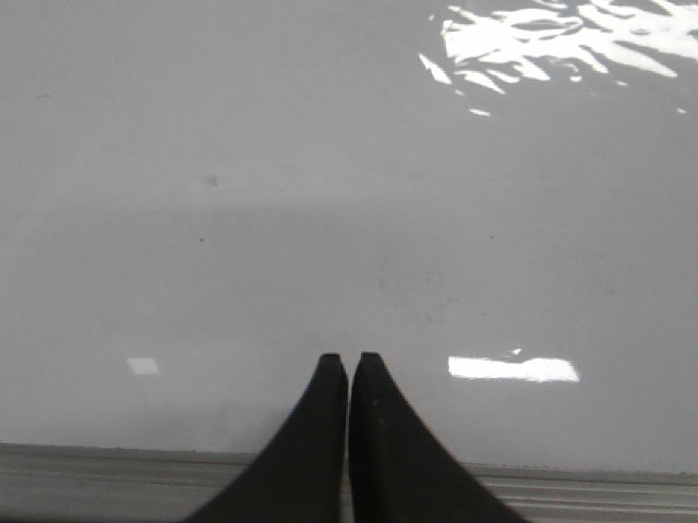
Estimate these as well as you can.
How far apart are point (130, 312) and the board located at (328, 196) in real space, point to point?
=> 0.073 m
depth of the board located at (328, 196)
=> 0.179 m
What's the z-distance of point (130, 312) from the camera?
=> 0.170 m
